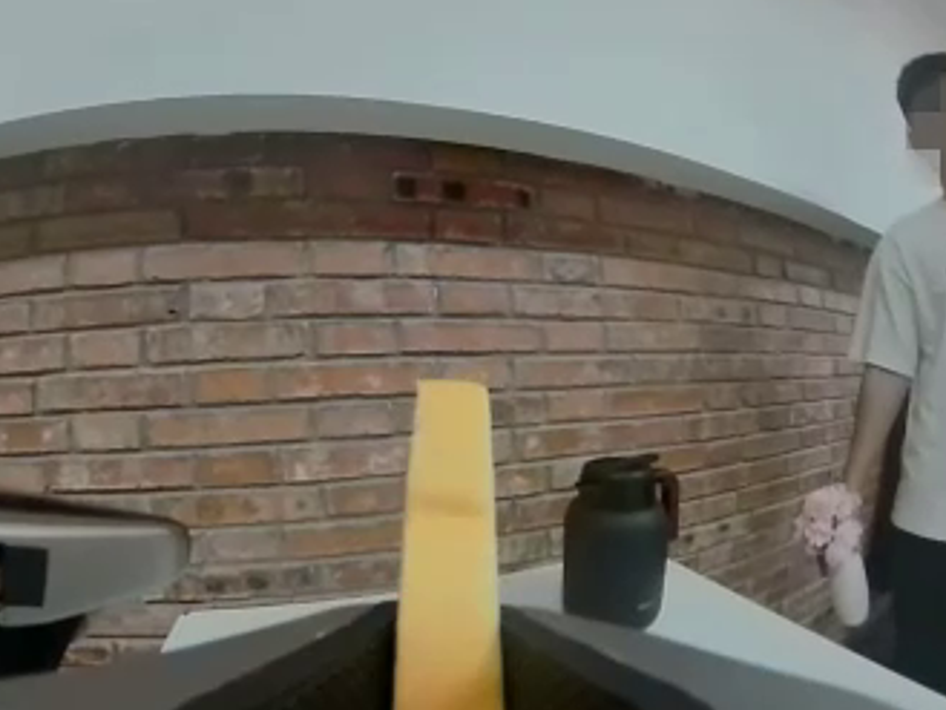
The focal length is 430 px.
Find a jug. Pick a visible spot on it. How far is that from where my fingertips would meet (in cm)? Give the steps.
Where the fingertips would meet: pixel (441, 604), depth ≈ 10.7 cm
Jug: pixel (622, 521), depth ≈ 49.0 cm
Forward = object depth - fingertip depth = 49.0 - 10.7 = 38.3 cm
Right of the fingertips ≈ 19.0 cm
Down from the fingertips ≈ 9.2 cm
Total distance = √(forward² + right² + down²) = √(38.3² + 19.0² + 9.2²) = 43.7 cm
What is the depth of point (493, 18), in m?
0.493
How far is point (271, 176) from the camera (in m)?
0.546
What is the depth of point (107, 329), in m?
0.494
